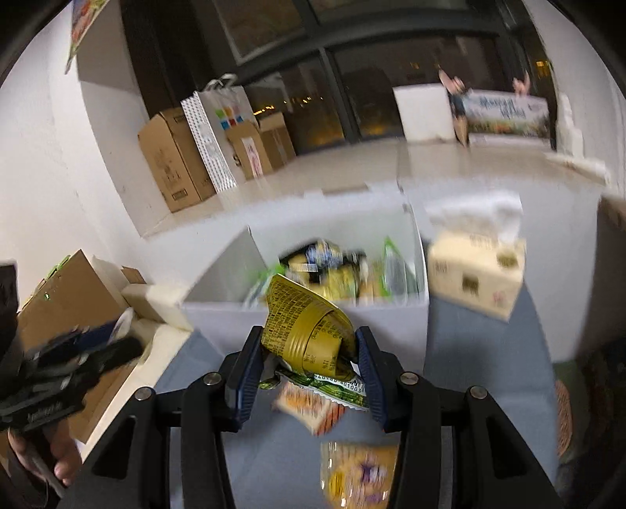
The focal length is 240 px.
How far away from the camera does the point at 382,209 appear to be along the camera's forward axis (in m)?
0.34

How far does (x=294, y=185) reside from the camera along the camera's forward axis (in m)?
0.53

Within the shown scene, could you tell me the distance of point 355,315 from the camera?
0.635 feet

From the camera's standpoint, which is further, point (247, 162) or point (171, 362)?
point (247, 162)

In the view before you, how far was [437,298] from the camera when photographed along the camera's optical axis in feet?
1.00

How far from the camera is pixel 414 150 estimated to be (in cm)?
53.4

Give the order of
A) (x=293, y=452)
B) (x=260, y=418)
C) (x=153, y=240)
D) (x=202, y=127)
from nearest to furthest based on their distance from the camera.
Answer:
(x=293, y=452) → (x=260, y=418) → (x=202, y=127) → (x=153, y=240)

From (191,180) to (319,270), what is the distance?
67.7 cm

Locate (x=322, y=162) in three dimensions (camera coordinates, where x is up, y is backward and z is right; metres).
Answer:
(0.324, -0.670, 0.041)

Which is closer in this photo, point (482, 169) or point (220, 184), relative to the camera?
point (482, 169)

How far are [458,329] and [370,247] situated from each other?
188 millimetres

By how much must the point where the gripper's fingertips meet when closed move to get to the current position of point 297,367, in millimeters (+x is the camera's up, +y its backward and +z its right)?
(-5, 30, -6)

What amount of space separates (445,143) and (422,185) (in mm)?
349

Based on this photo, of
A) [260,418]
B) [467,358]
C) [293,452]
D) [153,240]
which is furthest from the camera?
[153,240]

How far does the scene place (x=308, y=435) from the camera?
0.21 meters

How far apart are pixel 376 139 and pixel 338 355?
3.023 ft

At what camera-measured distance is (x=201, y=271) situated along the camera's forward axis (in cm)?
74.3

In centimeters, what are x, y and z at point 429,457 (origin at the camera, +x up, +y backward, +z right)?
(-4.7, -4.1, 3.0)

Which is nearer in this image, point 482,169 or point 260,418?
point 260,418

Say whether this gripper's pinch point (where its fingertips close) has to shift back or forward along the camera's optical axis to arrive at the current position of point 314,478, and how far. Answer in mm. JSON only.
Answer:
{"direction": "forward", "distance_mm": 43}

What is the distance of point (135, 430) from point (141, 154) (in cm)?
107.6

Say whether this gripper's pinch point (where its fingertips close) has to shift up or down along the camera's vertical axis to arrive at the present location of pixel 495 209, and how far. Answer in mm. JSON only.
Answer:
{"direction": "up", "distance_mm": 106}

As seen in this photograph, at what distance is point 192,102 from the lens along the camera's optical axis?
0.61 meters

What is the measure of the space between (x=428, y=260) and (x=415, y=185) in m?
0.15

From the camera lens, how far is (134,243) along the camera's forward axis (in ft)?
2.71

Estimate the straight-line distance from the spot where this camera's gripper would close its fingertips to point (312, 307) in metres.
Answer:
0.03

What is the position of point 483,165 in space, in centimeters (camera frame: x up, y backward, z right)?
(20.7, -34.6, 34.1)
